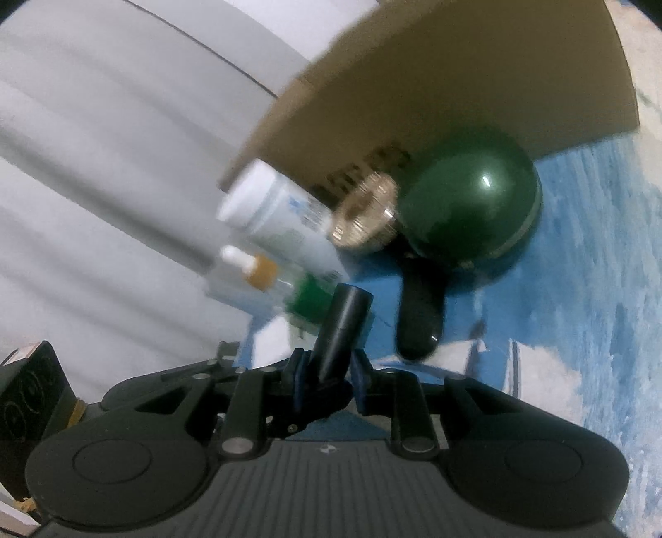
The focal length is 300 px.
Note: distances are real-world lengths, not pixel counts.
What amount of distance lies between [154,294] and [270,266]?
87.9 cm

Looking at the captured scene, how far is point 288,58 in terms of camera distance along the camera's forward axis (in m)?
0.970

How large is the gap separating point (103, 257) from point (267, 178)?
89.4 centimetres

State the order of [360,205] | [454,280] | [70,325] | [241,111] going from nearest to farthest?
[454,280] < [360,205] < [70,325] < [241,111]

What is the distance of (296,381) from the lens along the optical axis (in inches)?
3.77

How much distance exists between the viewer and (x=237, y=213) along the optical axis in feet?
0.623

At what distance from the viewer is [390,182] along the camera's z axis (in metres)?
0.184

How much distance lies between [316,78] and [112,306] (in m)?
0.913

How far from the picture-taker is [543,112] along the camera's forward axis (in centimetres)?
12.0

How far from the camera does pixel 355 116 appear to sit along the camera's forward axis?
0.164 metres

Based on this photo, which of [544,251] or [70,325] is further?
[70,325]

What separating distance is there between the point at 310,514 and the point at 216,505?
16 millimetres

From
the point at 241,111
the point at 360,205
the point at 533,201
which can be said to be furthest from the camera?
the point at 241,111

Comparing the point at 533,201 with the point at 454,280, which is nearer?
the point at 533,201

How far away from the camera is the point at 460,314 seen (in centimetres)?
15.3

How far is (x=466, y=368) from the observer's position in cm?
13.8

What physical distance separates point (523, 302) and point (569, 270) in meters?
0.030

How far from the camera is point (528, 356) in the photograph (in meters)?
0.118

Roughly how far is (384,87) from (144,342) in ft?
3.462

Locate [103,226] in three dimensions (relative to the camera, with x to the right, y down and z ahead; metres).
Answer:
(-0.692, -0.179, 0.763)

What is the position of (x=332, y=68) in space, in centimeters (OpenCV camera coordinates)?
(0.8, -26.8, 31.4)

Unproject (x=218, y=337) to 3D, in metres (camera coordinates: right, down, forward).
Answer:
(-0.379, 0.186, 1.032)

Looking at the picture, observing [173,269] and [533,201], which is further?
[173,269]
